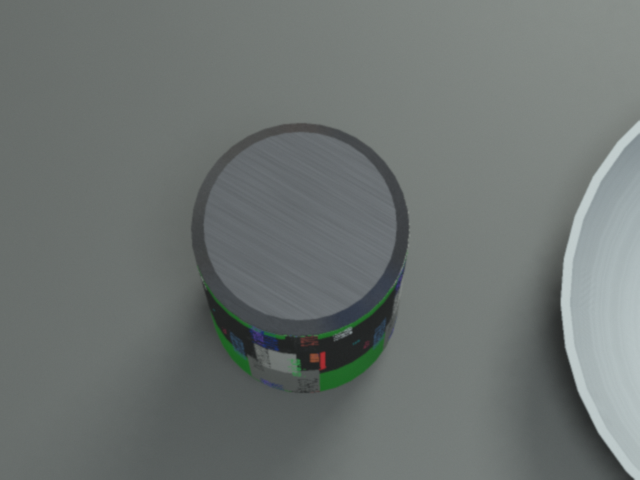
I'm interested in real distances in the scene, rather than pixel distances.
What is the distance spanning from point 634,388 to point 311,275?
154 mm

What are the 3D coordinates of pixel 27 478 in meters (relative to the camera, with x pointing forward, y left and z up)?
(0.758, 0.102, -0.083)

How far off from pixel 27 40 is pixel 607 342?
23.7cm

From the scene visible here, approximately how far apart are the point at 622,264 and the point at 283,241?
0.157 meters

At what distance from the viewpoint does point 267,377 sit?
2.431 feet

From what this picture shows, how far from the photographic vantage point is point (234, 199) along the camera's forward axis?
25.73 inches

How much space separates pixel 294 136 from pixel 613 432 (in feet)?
0.511

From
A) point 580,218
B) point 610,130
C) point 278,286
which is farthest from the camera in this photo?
point 610,130

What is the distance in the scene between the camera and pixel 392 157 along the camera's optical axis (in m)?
0.782

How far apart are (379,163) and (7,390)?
7.21 inches

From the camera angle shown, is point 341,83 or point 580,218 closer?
point 580,218

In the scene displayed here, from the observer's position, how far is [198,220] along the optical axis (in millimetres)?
654

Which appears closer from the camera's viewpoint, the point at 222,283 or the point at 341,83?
the point at 222,283

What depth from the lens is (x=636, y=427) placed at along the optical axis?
0.737 m

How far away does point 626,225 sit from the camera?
2.478 feet

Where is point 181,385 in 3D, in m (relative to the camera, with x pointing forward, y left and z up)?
(0.764, 0.049, -0.051)

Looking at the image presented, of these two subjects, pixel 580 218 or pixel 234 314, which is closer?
pixel 234 314

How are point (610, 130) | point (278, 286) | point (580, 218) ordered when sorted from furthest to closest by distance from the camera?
point (610, 130) > point (580, 218) > point (278, 286)

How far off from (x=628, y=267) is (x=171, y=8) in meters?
0.191

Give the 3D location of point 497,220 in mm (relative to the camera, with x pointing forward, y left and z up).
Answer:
(777, -64, 7)

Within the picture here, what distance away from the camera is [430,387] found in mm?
764

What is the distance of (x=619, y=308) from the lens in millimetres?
754

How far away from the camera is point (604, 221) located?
74.6 centimetres
